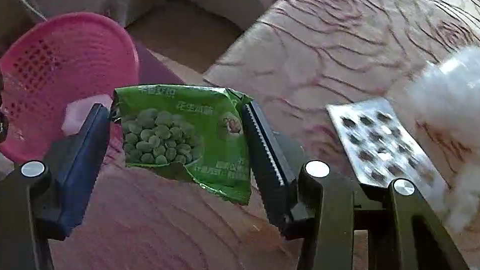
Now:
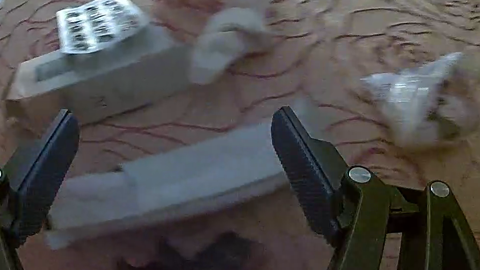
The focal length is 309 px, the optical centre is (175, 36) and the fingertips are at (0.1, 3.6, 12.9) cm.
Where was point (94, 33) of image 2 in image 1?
[381, 159]
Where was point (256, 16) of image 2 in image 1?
out of view
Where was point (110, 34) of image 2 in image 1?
[400, 168]
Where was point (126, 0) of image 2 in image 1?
[397, 119]
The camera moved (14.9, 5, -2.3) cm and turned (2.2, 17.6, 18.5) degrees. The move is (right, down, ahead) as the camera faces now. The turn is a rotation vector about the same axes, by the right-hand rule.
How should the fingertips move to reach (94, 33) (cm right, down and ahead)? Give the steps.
In image 1: (381, 159)
Lens distortion: too large to triangulate
Depth by eye ≈ 18.7 cm
Right of the camera = (x − centre x) × depth ÷ focal length = (94 − 175) × 18.7 ÷ 309 = -4.9 cm
Down from the camera = (y − centre y) × depth ÷ focal length = (33 − 36) × 18.7 ÷ 309 = -0.2 cm
Offset = (right, down, depth) − fingertips = (-4.9, -0.2, 18.7) − (0.1, 3.6, 12.9) = (-5.0, -3.8, 5.8) cm
Would closing now pinch that exact spot? no
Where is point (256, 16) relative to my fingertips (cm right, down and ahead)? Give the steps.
In image 1: out of view, so can't triangulate
Depth by eye ≈ 19.3 cm
Right of the camera = (x − centre x) × depth ÷ focal length = (256 − 175) × 19.3 ÷ 309 = 5.1 cm
Down from the camera = (y − centre y) × depth ÷ focal length = (16 − 36) × 19.3 ÷ 309 = -1.2 cm
Offset = (right, down, depth) − fingertips = (5.1, -1.2, 19.3) − (0.1, 3.6, 12.9) = (5.0, -4.8, 6.4) cm
Would closing now pinch that exact spot? no
